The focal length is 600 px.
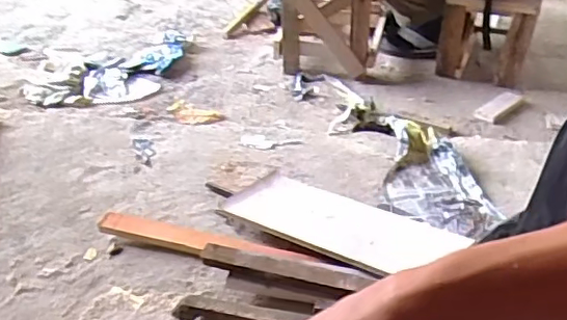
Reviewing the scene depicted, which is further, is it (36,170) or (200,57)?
(200,57)

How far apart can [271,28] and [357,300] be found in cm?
162.9

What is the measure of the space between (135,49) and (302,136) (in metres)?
0.698

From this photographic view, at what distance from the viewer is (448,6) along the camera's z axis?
151.9cm

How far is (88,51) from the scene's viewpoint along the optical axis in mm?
1756

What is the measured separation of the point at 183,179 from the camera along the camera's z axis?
113.8 cm

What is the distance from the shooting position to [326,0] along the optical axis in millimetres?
1494

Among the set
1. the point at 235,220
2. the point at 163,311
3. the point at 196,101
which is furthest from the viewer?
the point at 196,101

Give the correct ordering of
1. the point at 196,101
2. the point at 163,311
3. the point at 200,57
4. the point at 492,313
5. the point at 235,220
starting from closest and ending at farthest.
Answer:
the point at 492,313 → the point at 163,311 → the point at 235,220 → the point at 196,101 → the point at 200,57

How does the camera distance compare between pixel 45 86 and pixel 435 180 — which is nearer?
pixel 435 180

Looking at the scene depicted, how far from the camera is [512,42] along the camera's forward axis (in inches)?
60.17

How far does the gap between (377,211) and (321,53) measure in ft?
2.304

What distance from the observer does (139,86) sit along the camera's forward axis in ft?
5.011

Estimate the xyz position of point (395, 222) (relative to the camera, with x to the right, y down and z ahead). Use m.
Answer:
(0.188, 0.106, 1.004)

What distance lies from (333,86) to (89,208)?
72.8 centimetres

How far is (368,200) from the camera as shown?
1081 millimetres

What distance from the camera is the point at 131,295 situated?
2.931 feet

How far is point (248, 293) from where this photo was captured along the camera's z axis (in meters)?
0.878

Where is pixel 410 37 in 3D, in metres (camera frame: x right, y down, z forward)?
(0.362, -0.347, 1.700)

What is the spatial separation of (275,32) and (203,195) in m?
0.926

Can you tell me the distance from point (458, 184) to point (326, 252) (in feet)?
1.133

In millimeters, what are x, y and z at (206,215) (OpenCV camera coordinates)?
(-135, 97, 1044)

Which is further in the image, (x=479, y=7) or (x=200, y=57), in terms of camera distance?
(x=200, y=57)
